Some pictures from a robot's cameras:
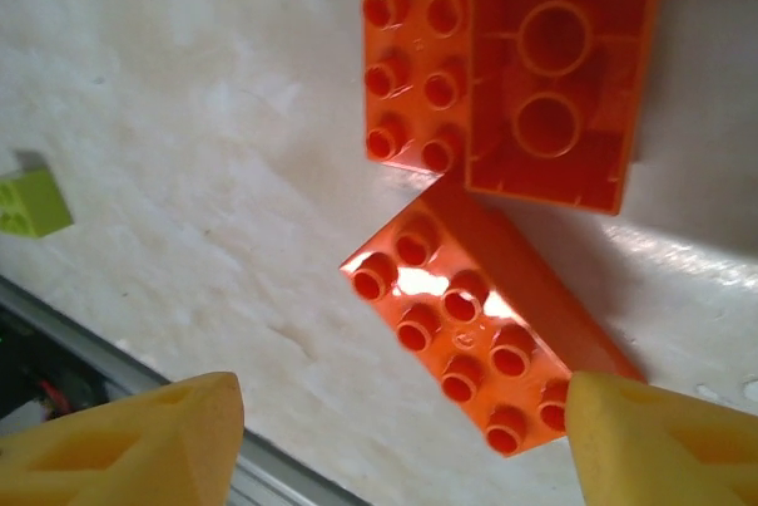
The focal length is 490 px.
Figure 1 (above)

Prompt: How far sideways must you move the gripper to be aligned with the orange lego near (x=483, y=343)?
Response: Right 1.8 centimeters

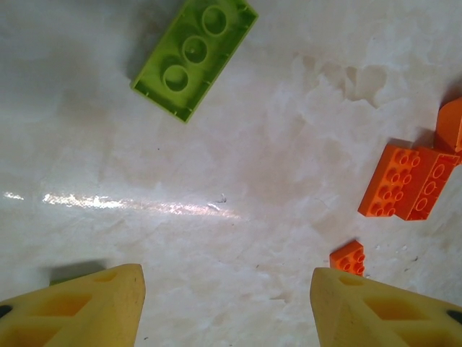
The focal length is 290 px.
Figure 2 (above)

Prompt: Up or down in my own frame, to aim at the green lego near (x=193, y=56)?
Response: Up

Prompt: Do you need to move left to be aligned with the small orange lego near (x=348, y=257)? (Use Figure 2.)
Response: Nope

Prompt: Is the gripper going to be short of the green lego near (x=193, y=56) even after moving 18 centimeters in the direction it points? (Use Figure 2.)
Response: Nope

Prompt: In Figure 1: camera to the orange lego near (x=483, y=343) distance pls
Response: 11.2 centimeters

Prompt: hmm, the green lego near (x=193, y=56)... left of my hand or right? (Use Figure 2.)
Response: Left

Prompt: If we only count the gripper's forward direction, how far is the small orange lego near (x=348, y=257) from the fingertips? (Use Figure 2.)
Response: 13.2 centimeters

